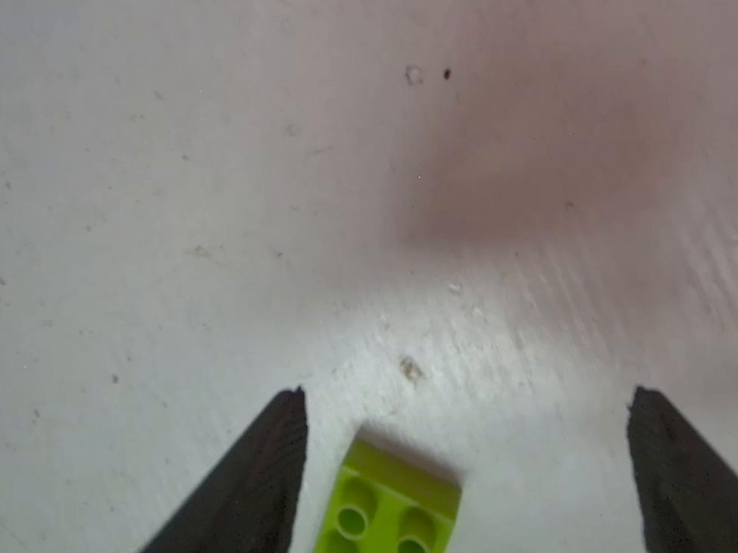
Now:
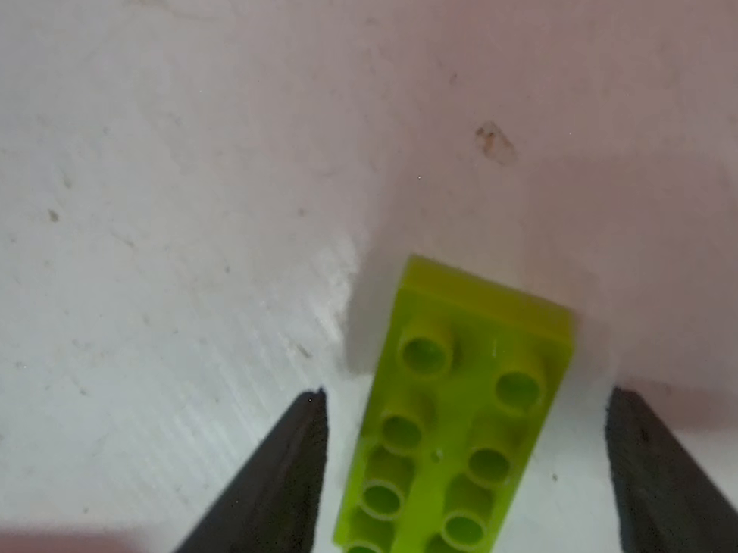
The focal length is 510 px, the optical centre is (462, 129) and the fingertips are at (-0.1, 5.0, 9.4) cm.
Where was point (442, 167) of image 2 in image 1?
[378, 382]
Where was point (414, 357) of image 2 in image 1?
[345, 521]
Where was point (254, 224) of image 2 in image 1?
[251, 402]
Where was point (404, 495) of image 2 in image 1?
out of view
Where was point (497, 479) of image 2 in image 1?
out of view
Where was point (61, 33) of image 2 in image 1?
[142, 265]
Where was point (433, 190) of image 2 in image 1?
[372, 395]
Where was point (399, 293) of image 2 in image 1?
[340, 471]
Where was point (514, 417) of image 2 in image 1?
out of view
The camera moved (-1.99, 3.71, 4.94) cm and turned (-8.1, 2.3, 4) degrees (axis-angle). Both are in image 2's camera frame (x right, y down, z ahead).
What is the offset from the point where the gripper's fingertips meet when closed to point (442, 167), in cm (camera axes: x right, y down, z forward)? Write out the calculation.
Same point in image 1: (378, 382)
Lens distortion: small, but non-square pixels can throw off triangulation
Depth: about 8.9 cm
Right of the camera = (x - centre x) * depth / focal length = (442 - 462) * 8.9 / 510 = -0.3 cm
Down from the camera = (y - centre y) * depth / focal length = (167 - 129) * 8.9 / 510 = 0.7 cm
From the fingertips = (right, down, depth) - fingertips = (-0.3, 0.7, 8.9) - (-0.1, 5.0, 9.4) = (-0.2, -4.3, -0.5) cm
Between the fingers? no
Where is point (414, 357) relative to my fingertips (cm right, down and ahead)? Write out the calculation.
Same point in image 1: (345, 521)
Lens distortion: small, but non-square pixels can throw off triangulation
Depth: about 8.8 cm
Right of the camera: about -0.8 cm
Down from the camera: about 3.7 cm
From the fingertips = (right, down, depth) - fingertips = (-0.8, 3.7, 8.8) - (-0.1, 5.0, 9.4) = (-0.7, -1.3, -0.6) cm
Between the fingers? maybe
